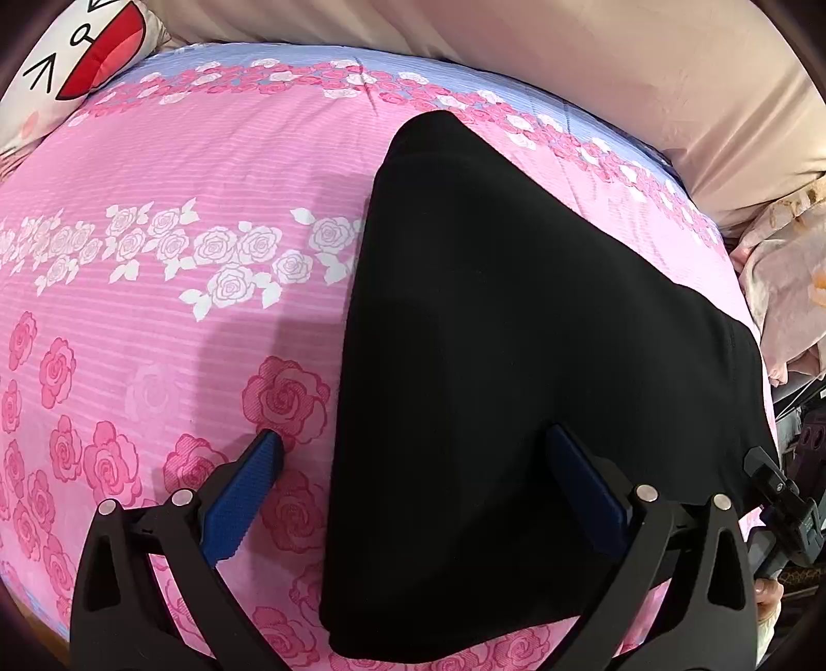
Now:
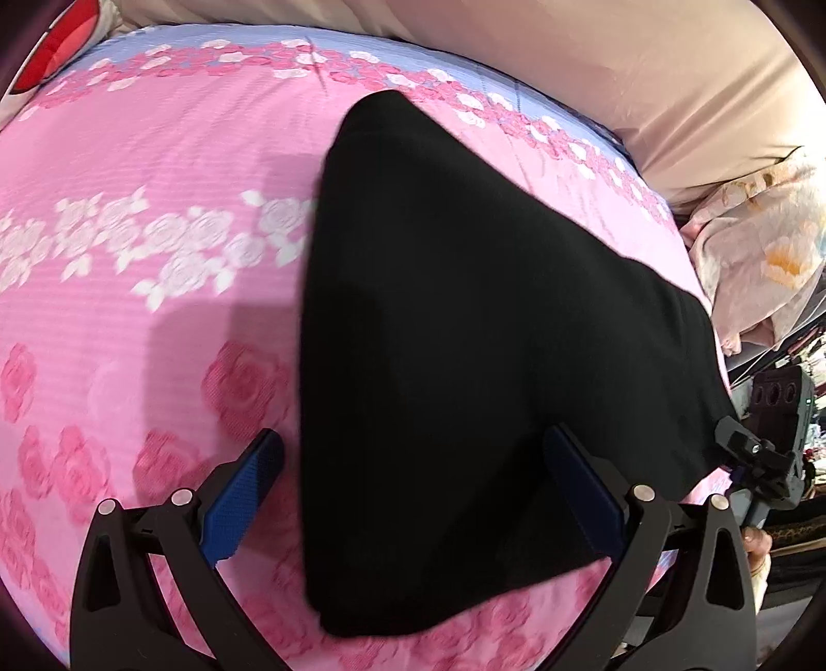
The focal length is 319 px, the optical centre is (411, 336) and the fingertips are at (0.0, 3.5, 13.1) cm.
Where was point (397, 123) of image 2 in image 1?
[447, 145]
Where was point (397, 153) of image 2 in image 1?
[447, 175]
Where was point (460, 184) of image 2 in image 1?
[510, 208]
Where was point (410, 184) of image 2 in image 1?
[459, 207]
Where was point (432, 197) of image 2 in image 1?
[482, 221]
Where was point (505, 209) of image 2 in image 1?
[555, 234]
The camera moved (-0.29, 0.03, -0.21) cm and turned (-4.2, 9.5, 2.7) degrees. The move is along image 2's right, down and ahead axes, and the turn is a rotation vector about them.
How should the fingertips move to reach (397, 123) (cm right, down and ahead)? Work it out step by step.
In image 1: (447, 145)
Lens distortion: too large to triangulate
Estimated depth ~ 14.1 cm
Right of the camera ~ -0.8 cm
Down from the camera ~ -11.2 cm
Offset = (right, down, depth) - fingertips = (-0.8, -11.2, 14.1) - (0.0, 3.5, 13.1) = (-0.8, -14.7, 1.0) cm
If I closed now, would that point be between the fingertips? no
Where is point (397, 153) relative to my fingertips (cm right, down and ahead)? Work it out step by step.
In image 1: (447, 175)
Lens distortion: too large to triangulate
Estimated depth ~ 12.8 cm
Right of the camera ~ -0.7 cm
Down from the camera ~ -8.3 cm
Offset = (right, down, depth) - fingertips = (-0.7, -8.3, 12.8) - (0.0, 3.5, 13.1) = (-0.7, -11.8, -0.3) cm
If I closed now, would that point be between the fingertips? no
